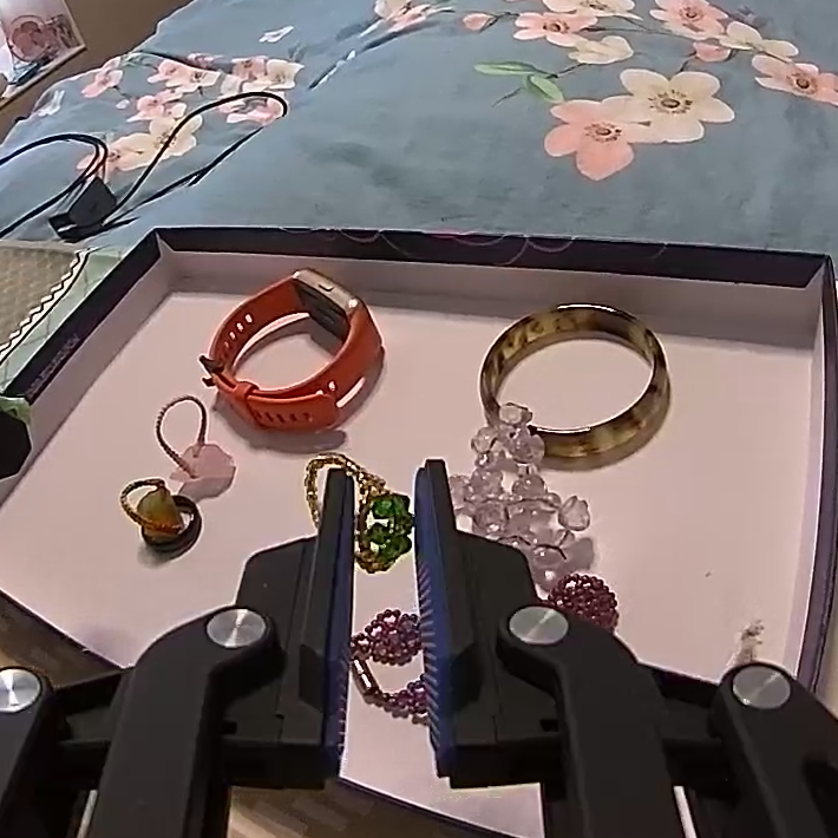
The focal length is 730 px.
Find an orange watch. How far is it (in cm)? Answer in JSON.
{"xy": [299, 408], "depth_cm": 24.6}
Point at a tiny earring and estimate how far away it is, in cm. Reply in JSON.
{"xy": [207, 472], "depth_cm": 24.7}
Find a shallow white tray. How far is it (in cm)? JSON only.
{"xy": [718, 525], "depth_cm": 18.1}
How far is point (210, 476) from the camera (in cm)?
24.7
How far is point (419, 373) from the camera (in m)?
0.26
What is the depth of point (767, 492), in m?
0.18
